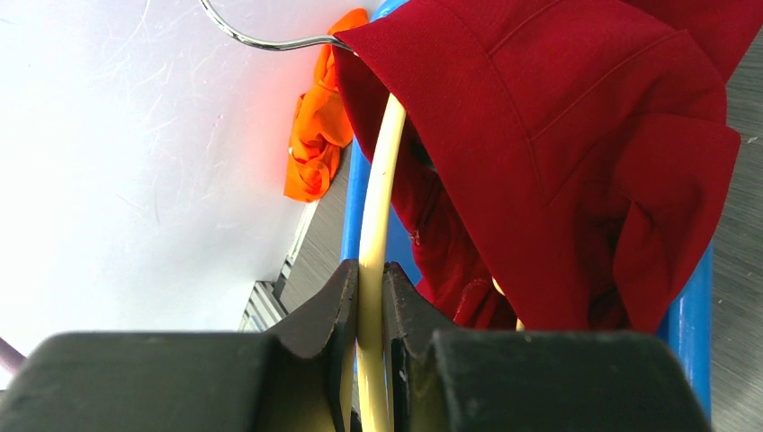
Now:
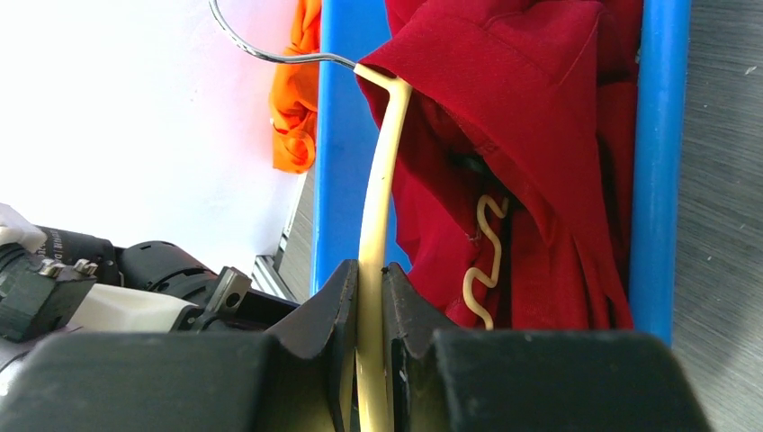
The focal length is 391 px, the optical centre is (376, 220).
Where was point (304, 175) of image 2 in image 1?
[315, 203]
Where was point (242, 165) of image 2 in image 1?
[254, 190]
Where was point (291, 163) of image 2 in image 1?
[304, 191]
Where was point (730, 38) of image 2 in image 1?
[733, 112]
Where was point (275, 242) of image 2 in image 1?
[277, 268]
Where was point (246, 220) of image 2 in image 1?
[251, 244]
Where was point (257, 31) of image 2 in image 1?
[284, 66]
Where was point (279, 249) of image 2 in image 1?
[280, 276]
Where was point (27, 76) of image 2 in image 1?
[63, 91]
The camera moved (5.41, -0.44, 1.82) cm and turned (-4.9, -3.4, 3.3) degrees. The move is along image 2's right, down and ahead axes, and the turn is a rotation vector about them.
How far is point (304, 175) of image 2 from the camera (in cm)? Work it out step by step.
Match in image 1: (315, 203)
Lens distortion: small
With the camera's turn undone = (315, 203) rotated by (4.9, 3.4, -3.3) degrees = (336, 172)
Disparity in x = 336 - 304 = 32 px
Pixels from centre = 336 - 376 = -40 px
Depth = (focal length × move right - pixels from centre × move ahead) / disparity = (391 × 5.41 - (-40) × 1.82) / 32 = (2115.31 - (-72.8)) / 32 = 2188.11 / 32 = 68.4 cm
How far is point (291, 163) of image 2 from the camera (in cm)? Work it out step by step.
Match in image 1: (304, 191)
Lens distortion: small
With the camera's turn undone = (304, 191) rotated by (4.9, 3.4, -3.3) degrees = (325, 161)
Disparity in x = 325 - 291 = 34 px
Pixels from centre = 325 - 376 = -51 px
Depth = (focal length × move right - pixels from centre × move ahead) / disparity = (391 × 5.41 - (-51) × 1.82) / 34 = (2115.31 - (-92.82)) / 34 = 2208.13 / 34 = 64.9 cm
